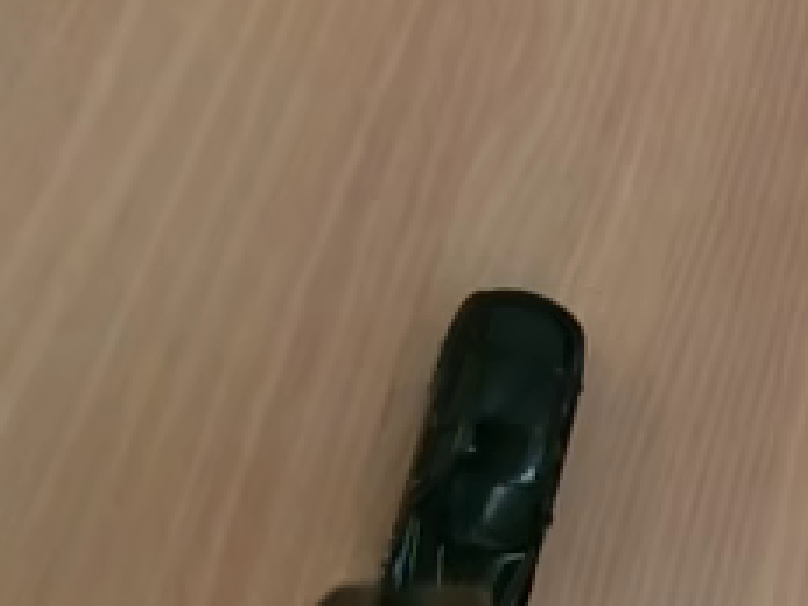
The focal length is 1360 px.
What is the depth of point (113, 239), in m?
0.265
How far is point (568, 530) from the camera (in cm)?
27.2
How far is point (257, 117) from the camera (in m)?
0.282
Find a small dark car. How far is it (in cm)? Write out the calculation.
Position in the image: (501, 432)
Edge pixels: (420, 440), (562, 477)
Size in the image = sqrt((562 - 420)^2 + (477 - 440)^2) = 147 px
True size: about 2.8 cm
Distance from the camera = focal length * true size / size in the image = 1360 * 2.8 / 147 = 25.9 cm
